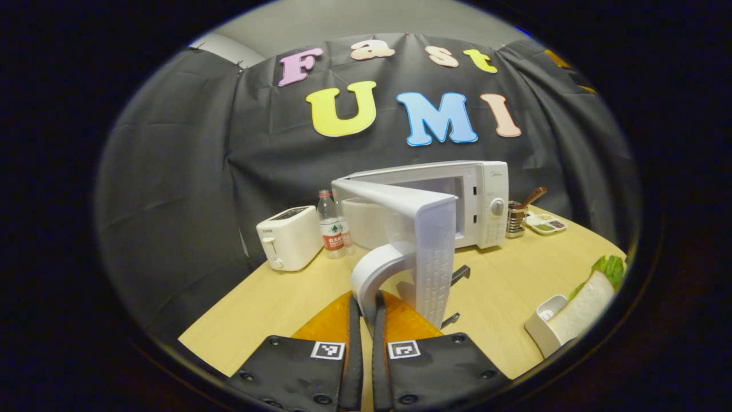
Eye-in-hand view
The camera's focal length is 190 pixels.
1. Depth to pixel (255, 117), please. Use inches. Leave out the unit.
30.2
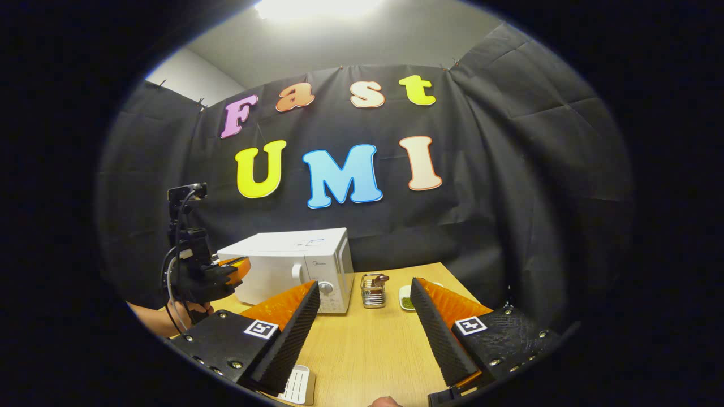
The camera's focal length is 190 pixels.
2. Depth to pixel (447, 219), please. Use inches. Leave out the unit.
31.2
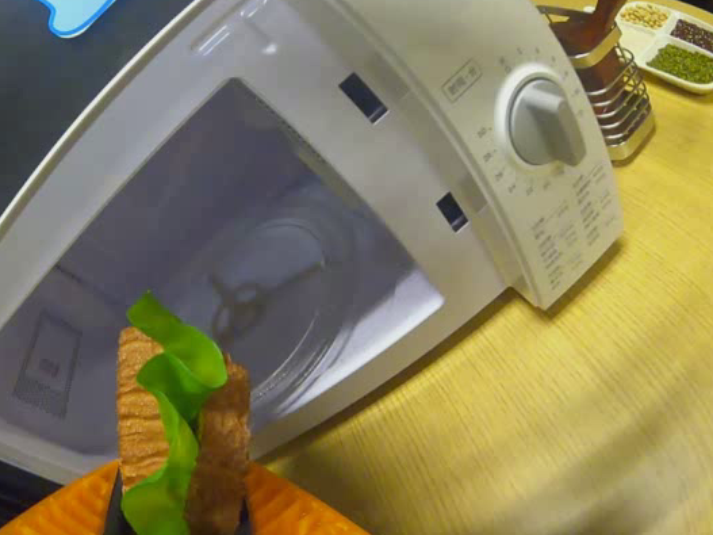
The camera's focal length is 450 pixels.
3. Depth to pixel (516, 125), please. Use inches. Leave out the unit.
6.1
